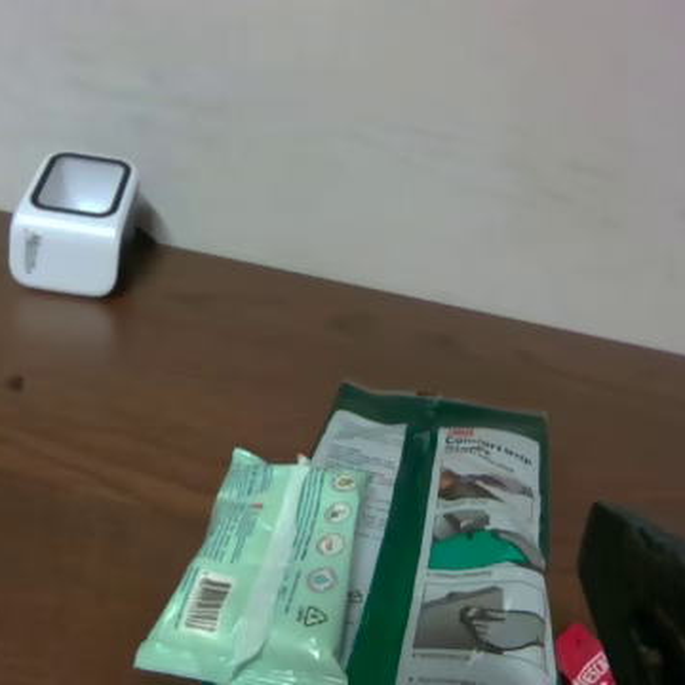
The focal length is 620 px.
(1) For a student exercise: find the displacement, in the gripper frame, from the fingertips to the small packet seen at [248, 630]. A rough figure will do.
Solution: Left: 0 inches / down: 5 inches / forward: 4 inches
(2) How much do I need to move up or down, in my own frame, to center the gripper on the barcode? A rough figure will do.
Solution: Down: 5 inches
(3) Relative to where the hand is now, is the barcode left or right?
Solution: Left
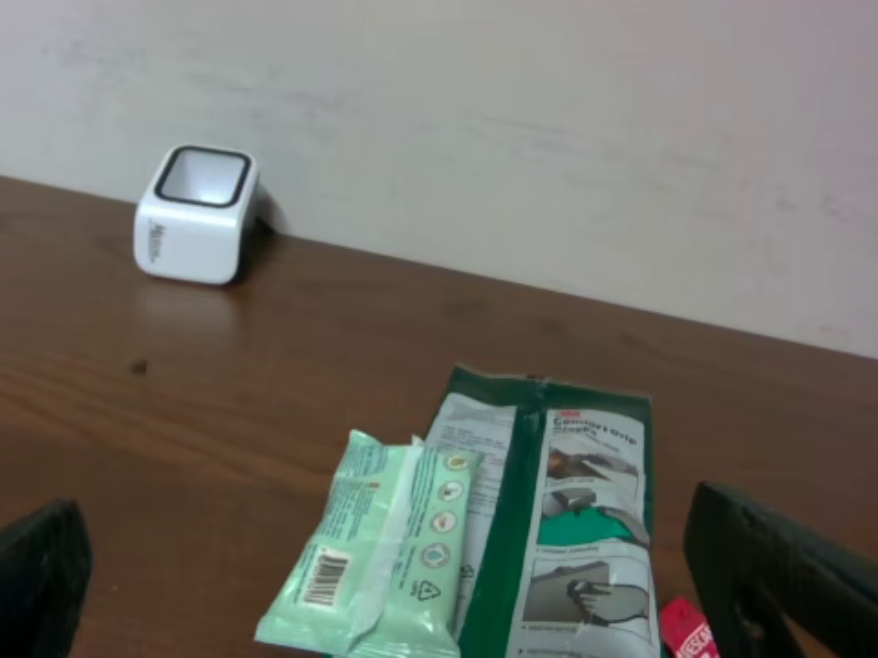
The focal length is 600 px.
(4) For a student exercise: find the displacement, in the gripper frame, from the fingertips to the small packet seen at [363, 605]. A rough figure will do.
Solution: Left: 0 inches / down: 5 inches / forward: 4 inches
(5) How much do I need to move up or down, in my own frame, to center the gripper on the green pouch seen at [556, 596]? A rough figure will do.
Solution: Down: 5 inches
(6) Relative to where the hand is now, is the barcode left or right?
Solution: Left
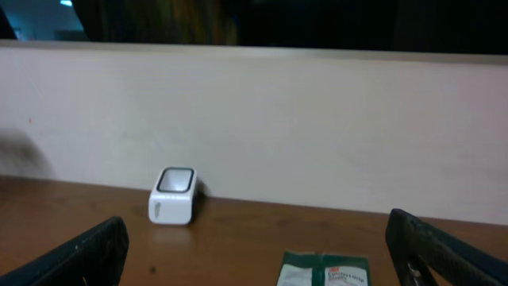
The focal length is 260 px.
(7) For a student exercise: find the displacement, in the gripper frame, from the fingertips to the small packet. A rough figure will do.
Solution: Right: 4 inches / down: 11 inches / forward: 9 inches
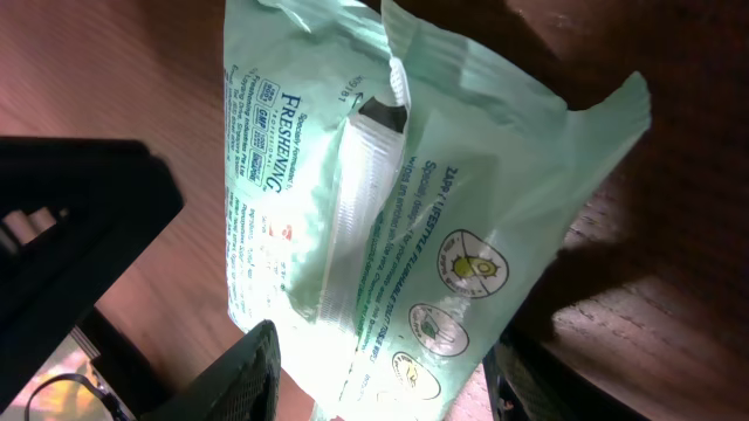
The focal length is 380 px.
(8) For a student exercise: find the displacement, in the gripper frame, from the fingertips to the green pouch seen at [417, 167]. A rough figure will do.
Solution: Right: 0 inches / up: 2 inches / back: 0 inches
